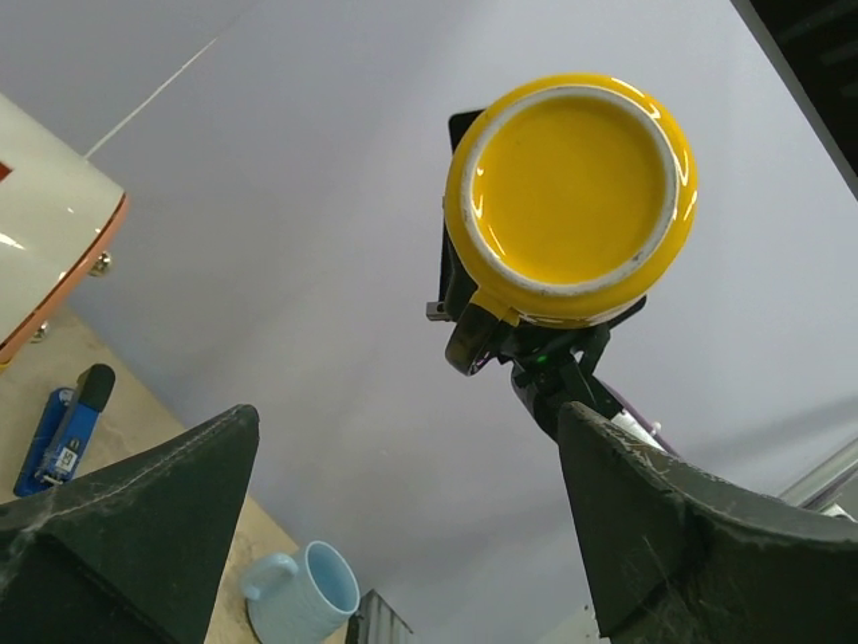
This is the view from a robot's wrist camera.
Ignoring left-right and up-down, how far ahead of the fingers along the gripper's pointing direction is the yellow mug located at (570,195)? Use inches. 2.6 inches
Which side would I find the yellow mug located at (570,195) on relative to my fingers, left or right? Right
